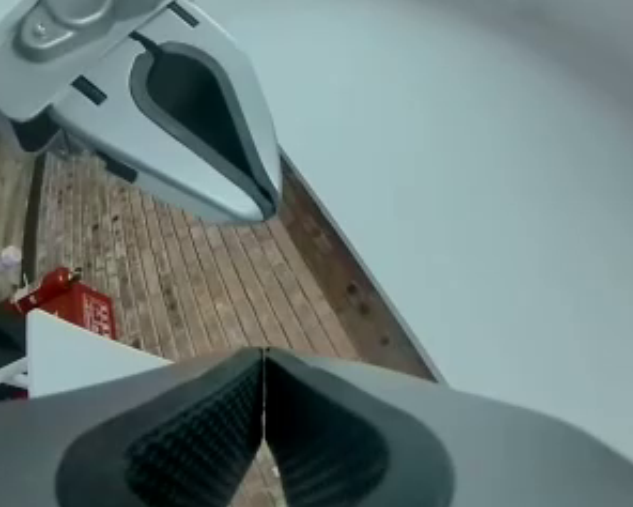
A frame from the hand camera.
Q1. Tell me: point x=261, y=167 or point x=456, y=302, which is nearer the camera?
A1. point x=261, y=167

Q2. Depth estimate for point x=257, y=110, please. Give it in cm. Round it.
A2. 14 centimetres

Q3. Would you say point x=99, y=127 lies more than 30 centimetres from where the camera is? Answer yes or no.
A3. no

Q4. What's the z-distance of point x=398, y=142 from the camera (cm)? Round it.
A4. 112 centimetres

